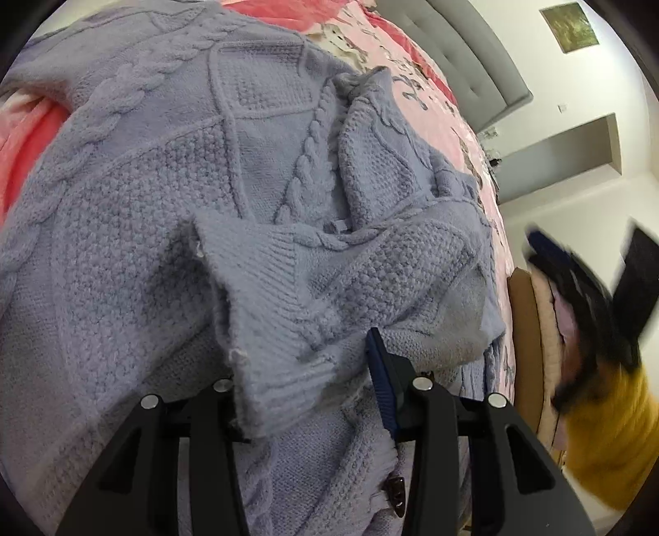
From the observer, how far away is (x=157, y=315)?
0.286 feet

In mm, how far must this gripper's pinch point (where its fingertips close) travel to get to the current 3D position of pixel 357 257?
50

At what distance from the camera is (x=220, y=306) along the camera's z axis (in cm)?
8.7

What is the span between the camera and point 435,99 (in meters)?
0.72

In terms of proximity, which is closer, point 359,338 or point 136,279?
point 136,279

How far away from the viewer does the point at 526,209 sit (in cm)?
218.6

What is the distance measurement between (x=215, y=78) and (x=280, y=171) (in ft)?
0.29

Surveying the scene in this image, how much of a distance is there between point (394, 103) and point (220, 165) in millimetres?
224

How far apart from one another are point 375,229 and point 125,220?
14.3 cm

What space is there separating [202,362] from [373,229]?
0.13m

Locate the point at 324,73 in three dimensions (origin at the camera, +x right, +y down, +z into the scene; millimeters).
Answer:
(-3, -226, 214)

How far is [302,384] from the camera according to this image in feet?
0.31

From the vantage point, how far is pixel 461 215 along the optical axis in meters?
0.19

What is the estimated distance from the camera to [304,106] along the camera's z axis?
0.577 ft

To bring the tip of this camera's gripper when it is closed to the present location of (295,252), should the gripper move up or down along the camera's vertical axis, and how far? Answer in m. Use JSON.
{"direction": "up", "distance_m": 0.048}

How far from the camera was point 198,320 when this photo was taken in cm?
9.8

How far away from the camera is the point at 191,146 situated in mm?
108

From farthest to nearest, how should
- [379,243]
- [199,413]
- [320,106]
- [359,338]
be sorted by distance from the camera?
[320,106]
[379,243]
[359,338]
[199,413]

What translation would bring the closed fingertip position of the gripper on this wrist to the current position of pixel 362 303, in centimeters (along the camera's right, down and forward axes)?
(1.9, -2.1, 0.2)

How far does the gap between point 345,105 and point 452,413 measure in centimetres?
26.7

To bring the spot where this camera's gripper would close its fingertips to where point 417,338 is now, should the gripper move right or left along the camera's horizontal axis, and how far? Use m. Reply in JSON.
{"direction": "right", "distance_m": 0.053}

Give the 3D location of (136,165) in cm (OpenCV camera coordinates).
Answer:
(-9.2, -5.4, 8.7)

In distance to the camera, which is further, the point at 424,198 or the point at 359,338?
the point at 424,198

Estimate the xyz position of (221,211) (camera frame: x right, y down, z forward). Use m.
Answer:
(-0.053, -0.033, 0.117)

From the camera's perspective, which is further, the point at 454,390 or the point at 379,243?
the point at 454,390

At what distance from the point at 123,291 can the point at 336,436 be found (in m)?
0.13

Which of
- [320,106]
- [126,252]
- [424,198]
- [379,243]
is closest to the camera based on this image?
[126,252]
